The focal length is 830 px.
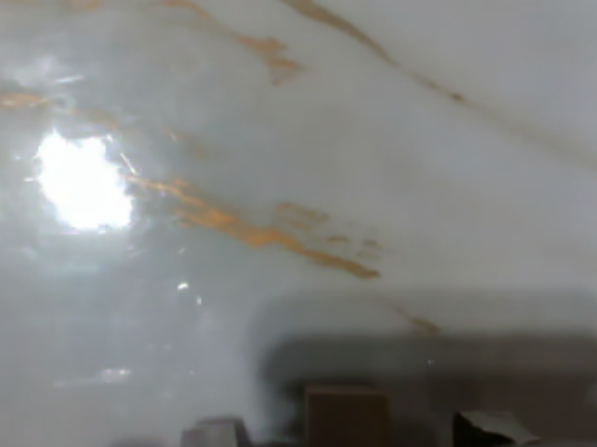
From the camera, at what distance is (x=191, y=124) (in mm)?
226

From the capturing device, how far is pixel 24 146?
0.220 m

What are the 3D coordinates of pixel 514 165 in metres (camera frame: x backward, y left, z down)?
(-0.237, -0.058, -0.016)

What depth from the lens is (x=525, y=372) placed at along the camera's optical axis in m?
0.234

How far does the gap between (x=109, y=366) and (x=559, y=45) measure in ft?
0.493

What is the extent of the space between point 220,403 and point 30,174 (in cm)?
8.0

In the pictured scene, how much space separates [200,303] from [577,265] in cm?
10.3

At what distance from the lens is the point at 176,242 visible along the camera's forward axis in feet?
0.734

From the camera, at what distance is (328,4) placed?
23.3 cm

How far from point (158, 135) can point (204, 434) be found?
81mm

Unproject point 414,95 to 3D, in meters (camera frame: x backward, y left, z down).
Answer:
(-0.235, -0.031, -0.035)

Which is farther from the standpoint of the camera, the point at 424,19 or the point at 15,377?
the point at 424,19

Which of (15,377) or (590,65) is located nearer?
(15,377)

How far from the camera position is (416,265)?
0.232 m

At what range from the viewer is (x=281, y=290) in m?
0.227

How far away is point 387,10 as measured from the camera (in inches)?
9.27

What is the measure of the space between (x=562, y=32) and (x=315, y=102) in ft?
0.231

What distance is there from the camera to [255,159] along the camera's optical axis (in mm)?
228

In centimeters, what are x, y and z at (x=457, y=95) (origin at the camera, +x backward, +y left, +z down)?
(-23.6, -4.3, -3.5)

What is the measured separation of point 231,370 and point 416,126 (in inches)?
3.28
